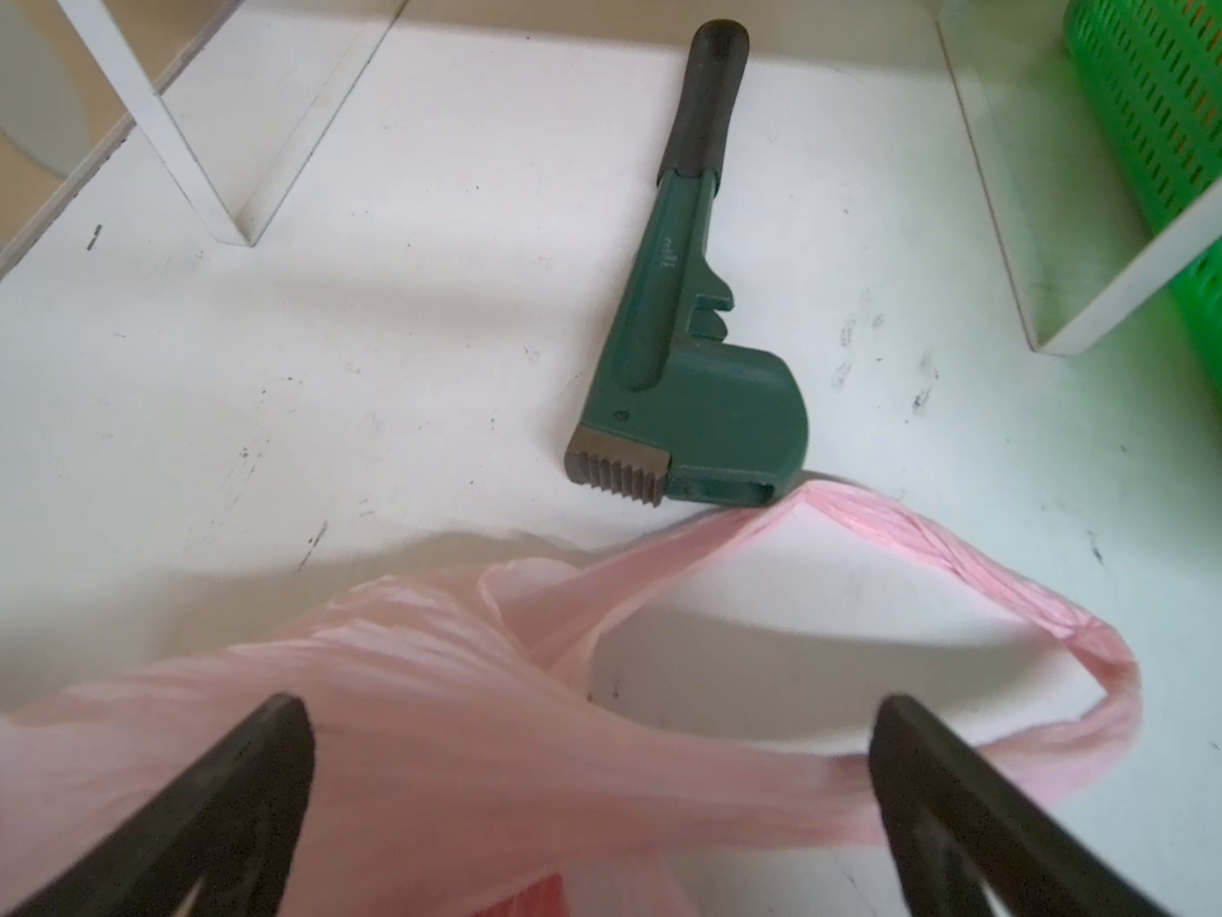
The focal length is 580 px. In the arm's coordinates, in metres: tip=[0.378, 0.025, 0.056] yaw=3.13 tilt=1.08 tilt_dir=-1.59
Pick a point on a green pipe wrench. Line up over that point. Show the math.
Green pipe wrench: at (690, 386)
Spot straight below the gripper: (585, 763)
Error right in the image ≈ 0.029 m
Error up in the image ≈ 0.081 m
Image right, in the arm's axes = (cos(yaw), sin(yaw)) = (cos(3.13), sin(3.13)) = (-1.000, 0.012)
Image up, in the arm's axes = (-sin(yaw), cos(yaw)) = (-0.012, -1.000)
Move = error right · image right + error up · image up = 0.029 · (-1.000, 0.012) + 0.081 · (-0.012, -1.000) = (-0.030, -0.081) m
Goal = tip + move = (0.378, 0.025) + (-0.030, -0.081) = (0.348, -0.056) m
Distance to move = √((-0.030)² + (-0.081)²) = 0.086 m
Lined up before moving (within 0.02 m)? 0.086 ≥ 0.02, so no
